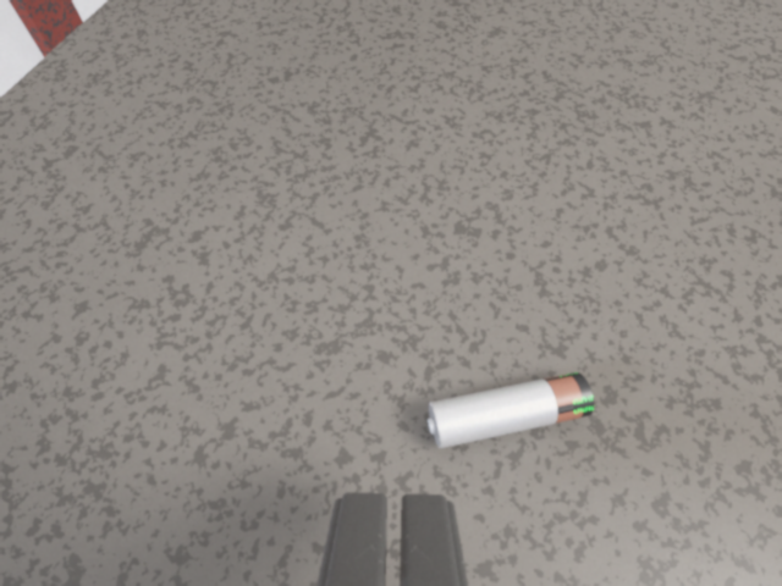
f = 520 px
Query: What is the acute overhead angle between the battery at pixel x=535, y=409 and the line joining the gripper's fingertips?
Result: 13°
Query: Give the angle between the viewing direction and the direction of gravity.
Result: 32°
